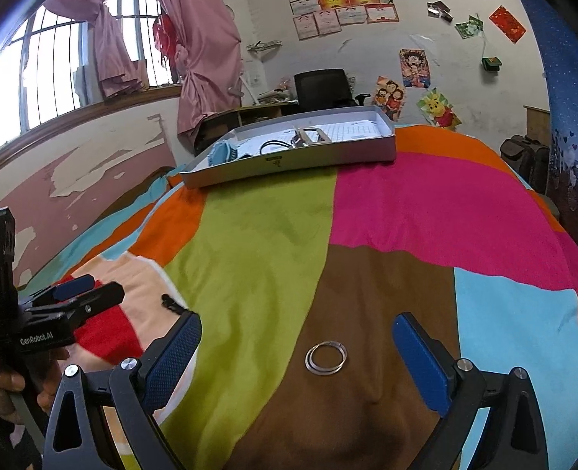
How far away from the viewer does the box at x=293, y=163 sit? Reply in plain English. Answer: The estimated depth of the box at x=293, y=163 from the camera is 31.4 centimeters.
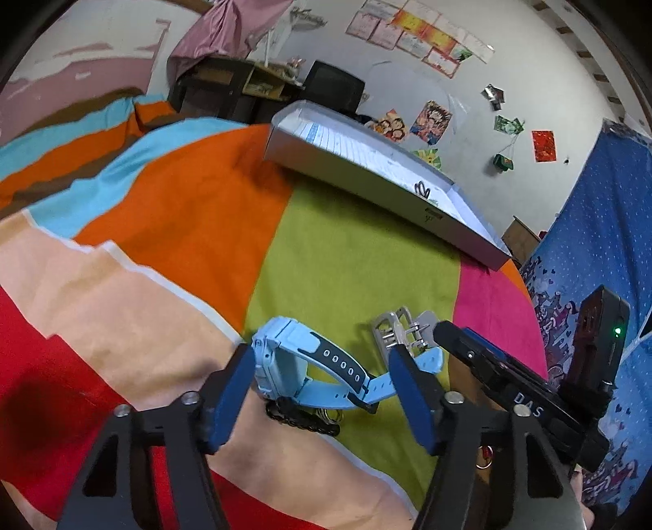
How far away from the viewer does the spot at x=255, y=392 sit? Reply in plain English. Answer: The estimated depth of the spot at x=255, y=392 from the camera is 14.0 centimeters.
